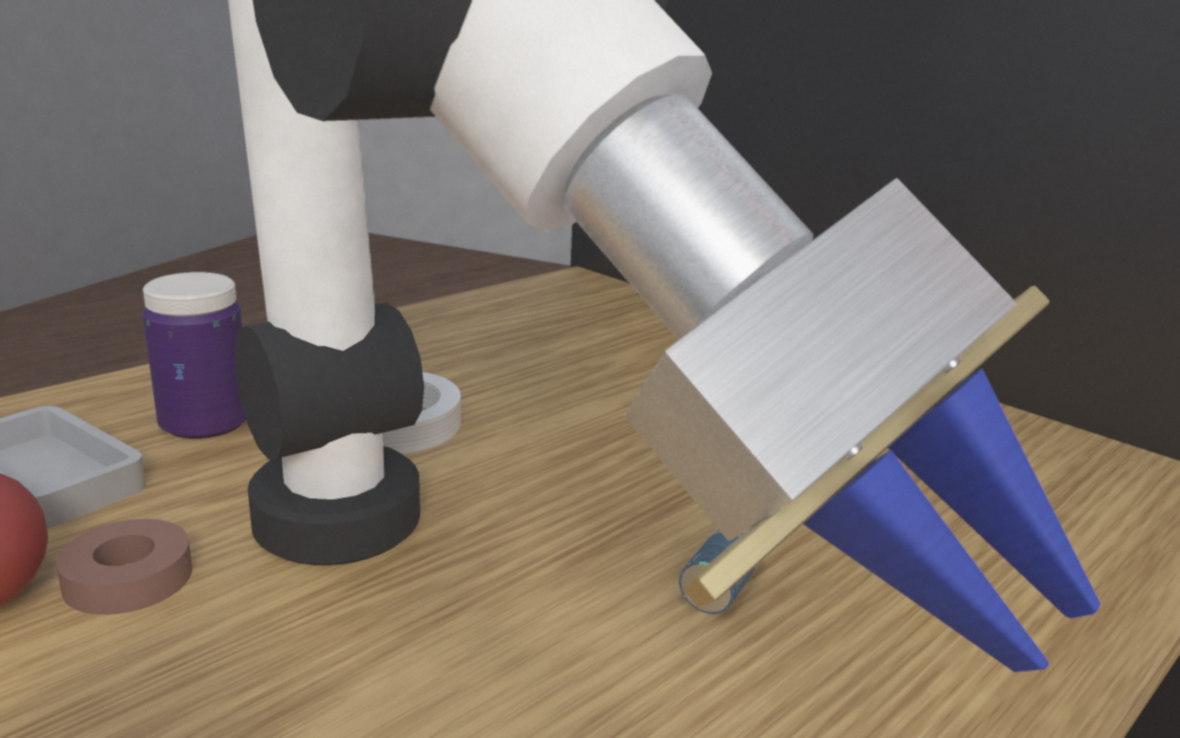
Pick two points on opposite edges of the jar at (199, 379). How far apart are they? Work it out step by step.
True size: about 12.1 cm
Edge pixels: (186, 273), (207, 437)
Size in the image = sqrt((207 - 186)^2 + (437 - 273)^2) = 165 px
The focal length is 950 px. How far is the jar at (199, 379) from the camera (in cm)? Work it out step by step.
Distance from the camera = focal length * true size / size in the image = 950 * 12.1 / 165 = 69.7 cm
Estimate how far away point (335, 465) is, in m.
0.563
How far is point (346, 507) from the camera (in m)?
0.562
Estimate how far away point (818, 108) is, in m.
0.906
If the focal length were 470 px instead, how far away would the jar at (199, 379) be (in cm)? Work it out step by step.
Distance from the camera = focal length * true size / size in the image = 470 * 12.1 / 165 = 34.5 cm
